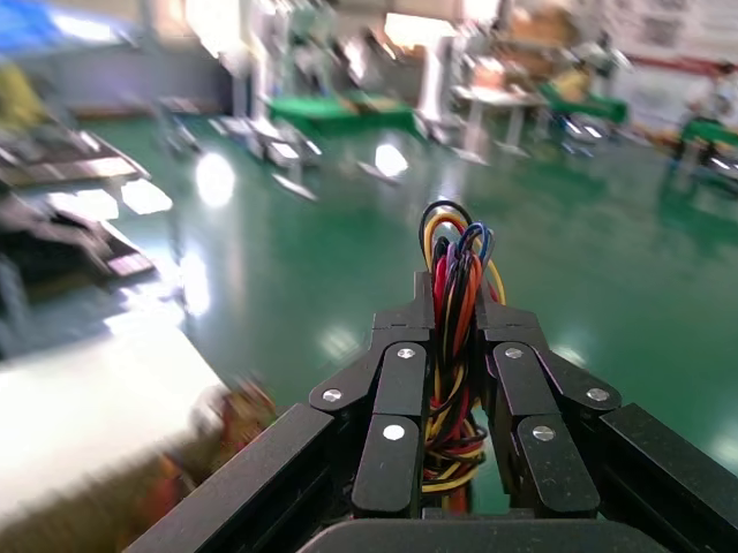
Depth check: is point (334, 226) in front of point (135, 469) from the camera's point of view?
No.
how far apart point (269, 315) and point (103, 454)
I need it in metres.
1.51 m.
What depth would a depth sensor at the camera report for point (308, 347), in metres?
2.18 m.
